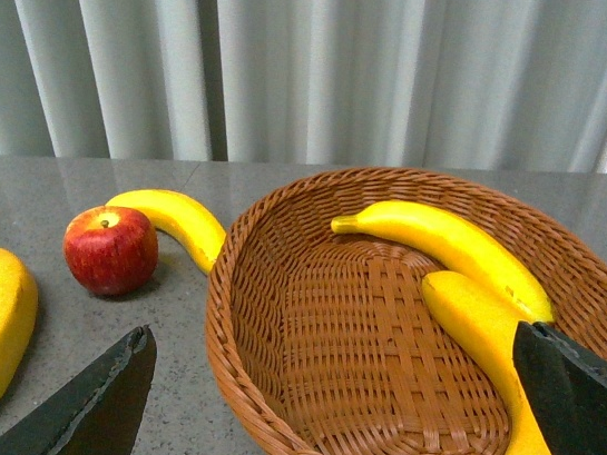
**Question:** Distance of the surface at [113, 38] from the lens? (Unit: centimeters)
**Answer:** About 56.8 centimeters from the camera.

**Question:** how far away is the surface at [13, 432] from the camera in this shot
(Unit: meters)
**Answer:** About 0.064 meters.

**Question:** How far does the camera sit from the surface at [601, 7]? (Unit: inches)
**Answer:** Looks like 22.4 inches.

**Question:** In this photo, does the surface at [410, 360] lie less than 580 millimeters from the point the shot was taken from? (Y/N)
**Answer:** Y.

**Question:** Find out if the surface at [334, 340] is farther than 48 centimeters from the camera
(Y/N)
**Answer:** N.

